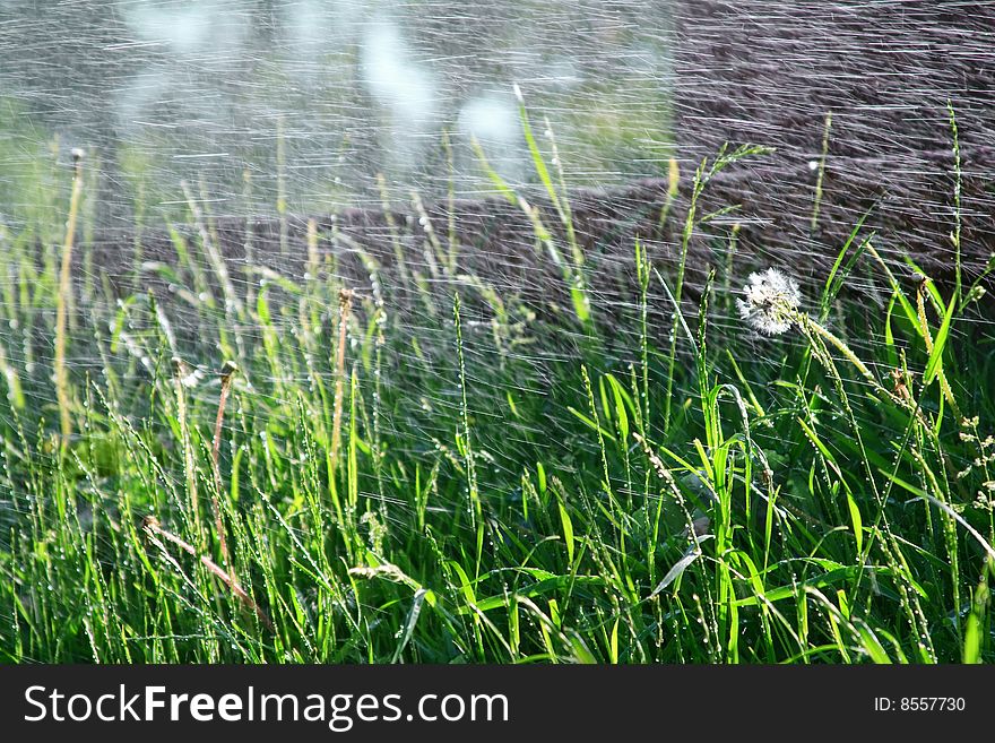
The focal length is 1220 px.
farthest of the white dandelion puff and the dandelion stalk at (66,299) = dandelion stalk
width of the white dandelion puff in scene (inches) = 1.5
distance between the white dandelion puff at (770,302) and the dandelion stalk at (66,299) (inches) = 18.6
